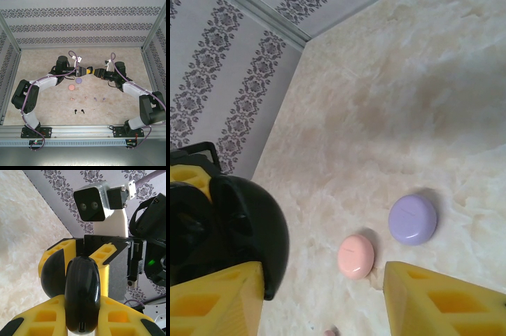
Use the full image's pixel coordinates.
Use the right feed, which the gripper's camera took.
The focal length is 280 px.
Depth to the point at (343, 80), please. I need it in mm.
About 506 mm from the camera.
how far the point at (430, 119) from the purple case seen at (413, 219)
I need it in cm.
~12.0 cm
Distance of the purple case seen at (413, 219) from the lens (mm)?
About 258 mm.
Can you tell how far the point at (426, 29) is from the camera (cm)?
Its depth is about 37.3 cm.
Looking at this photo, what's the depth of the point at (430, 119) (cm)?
Depth: 31.2 cm.
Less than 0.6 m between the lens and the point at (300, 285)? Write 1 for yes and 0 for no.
1
